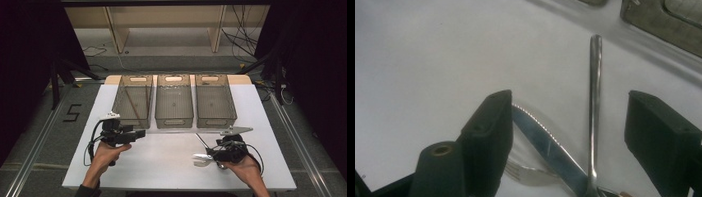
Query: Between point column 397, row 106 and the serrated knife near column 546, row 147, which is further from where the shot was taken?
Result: point column 397, row 106
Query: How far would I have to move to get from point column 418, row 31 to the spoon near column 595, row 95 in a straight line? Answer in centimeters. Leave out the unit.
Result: 19.8
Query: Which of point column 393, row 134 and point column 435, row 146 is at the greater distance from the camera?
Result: point column 393, row 134
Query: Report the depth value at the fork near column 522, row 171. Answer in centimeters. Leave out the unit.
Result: 17.1
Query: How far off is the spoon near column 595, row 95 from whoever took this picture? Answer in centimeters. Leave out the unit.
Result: 18.2
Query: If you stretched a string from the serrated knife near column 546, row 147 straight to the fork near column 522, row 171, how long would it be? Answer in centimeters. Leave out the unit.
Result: 2.6
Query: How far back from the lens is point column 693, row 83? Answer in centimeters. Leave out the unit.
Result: 16.8
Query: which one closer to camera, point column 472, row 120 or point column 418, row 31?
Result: point column 472, row 120
